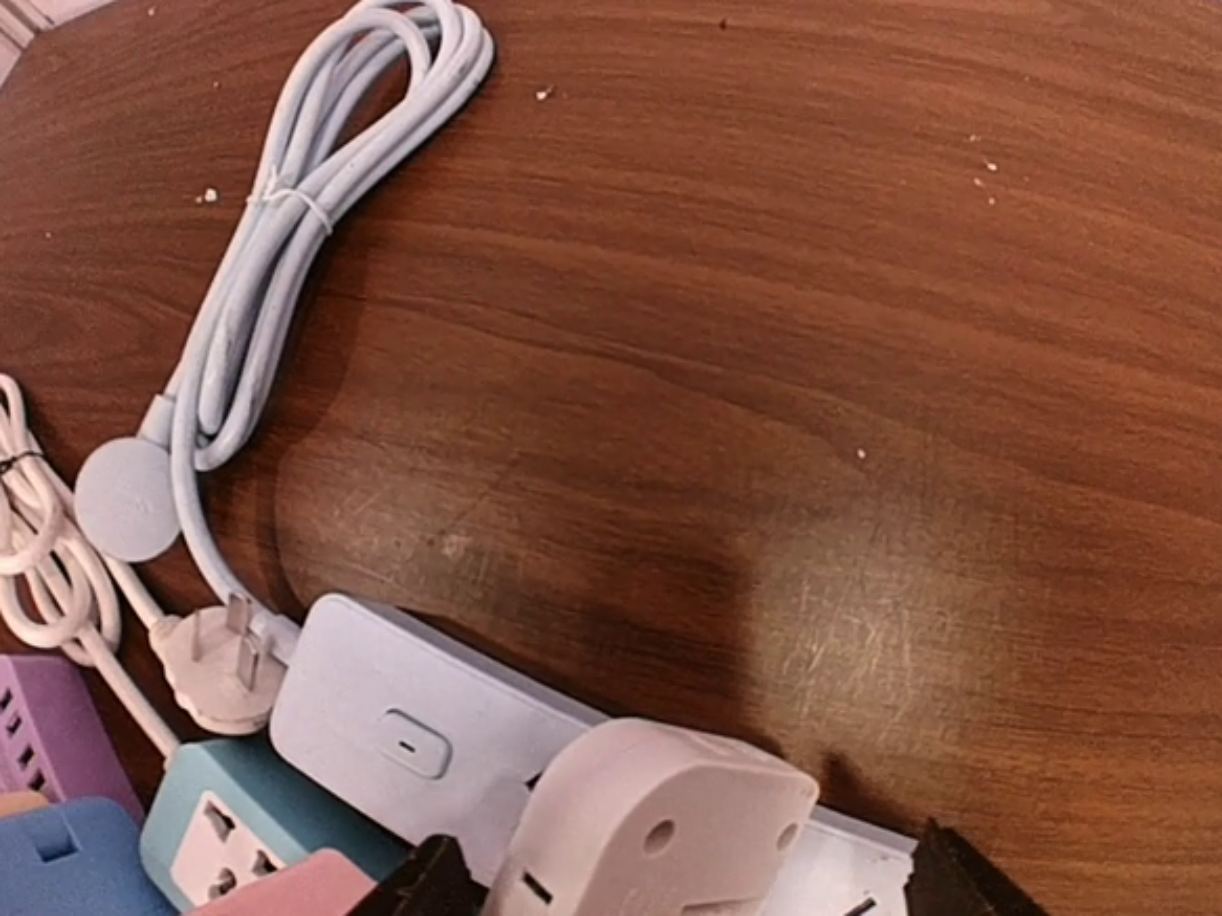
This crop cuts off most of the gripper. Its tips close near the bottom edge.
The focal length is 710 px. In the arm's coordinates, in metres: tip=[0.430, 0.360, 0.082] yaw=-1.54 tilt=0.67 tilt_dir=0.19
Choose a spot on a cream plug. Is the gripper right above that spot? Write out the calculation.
Cream plug: pixel (650, 858)
Going straight down, the gripper lands at: (692, 872)
Offset right in the picture ≈ -0.005 m
Offset up in the picture ≈ 0.004 m
Picture right, in the arm's axes = (cos(yaw), sin(yaw)) = (cos(-1.54), sin(-1.54)) = (0.031, -1.000)
Picture up, in the arm's axes = (-sin(yaw), cos(yaw)) = (1.000, 0.031)
Move = offset right · picture right + offset up · picture up = -0.005 · (0.031, -1.000) + 0.004 · (1.000, 0.031) = (0.004, 0.005) m
New position = tip + move = (0.430, 0.360) + (0.004, 0.005) = (0.434, 0.365) m
Length of the move = √(0.004² + 0.005²) = 0.006 m
Lined up (within 0.02 m)? 0.006 < 0.02, so yes
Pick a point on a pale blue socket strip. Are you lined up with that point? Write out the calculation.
Pale blue socket strip: pixel (399, 722)
Going straight down, the gripper lands at: (692, 872)
Offset right in the picture ≈ -0.067 m
Offset up in the picture ≈ 0.018 m
Picture right, in the arm's axes = (cos(yaw), sin(yaw)) = (cos(-1.54), sin(-1.54)) = (0.031, -1.000)
Picture up, in the arm's axes = (-sin(yaw), cos(yaw)) = (1.000, 0.031)
Move = offset right · picture right + offset up · picture up = -0.067 · (0.031, -1.000) + 0.018 · (1.000, 0.031) = (0.016, 0.068) m
New position = tip + move = (0.430, 0.360) + (0.016, 0.068) = (0.446, 0.428) m
Length of the move = √(0.016² + 0.068²) = 0.070 m
Lined up (within 0.02 m)? 0.070 ≥ 0.02, so no
